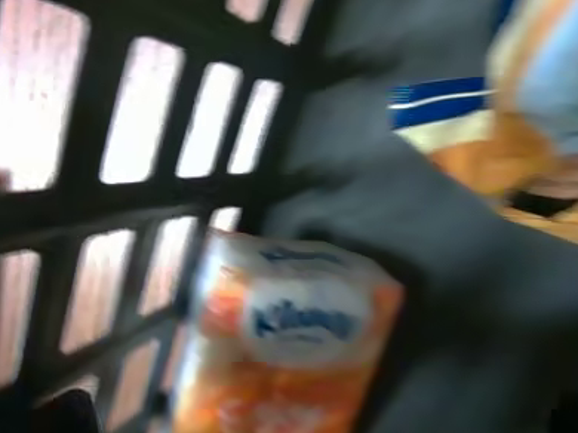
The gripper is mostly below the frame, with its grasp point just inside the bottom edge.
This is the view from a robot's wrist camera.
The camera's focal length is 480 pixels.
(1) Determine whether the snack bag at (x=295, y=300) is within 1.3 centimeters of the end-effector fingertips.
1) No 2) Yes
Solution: 1)
